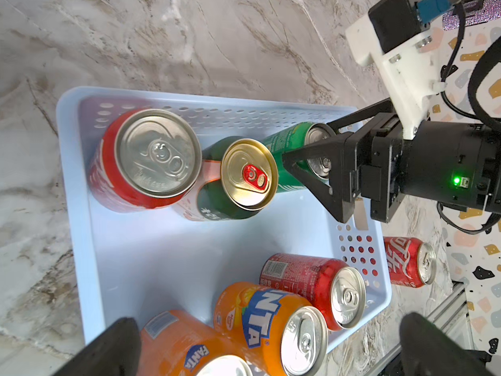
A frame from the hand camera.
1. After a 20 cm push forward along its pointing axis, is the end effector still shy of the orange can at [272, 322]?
No.
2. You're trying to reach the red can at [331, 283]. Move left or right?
Right.
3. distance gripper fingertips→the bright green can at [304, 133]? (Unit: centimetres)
19.0 cm.
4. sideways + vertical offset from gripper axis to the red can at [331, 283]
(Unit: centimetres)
Right: 5.9 cm; down: 11.2 cm.
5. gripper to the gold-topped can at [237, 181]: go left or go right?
Left.
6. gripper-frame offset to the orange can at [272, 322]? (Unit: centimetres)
Right: 0.3 cm; down: 11.2 cm; forward: 8.5 cm.
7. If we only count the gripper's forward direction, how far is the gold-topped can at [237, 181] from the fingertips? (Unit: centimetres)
11.9 cm.
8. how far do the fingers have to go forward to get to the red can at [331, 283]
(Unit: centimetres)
12.2 cm.
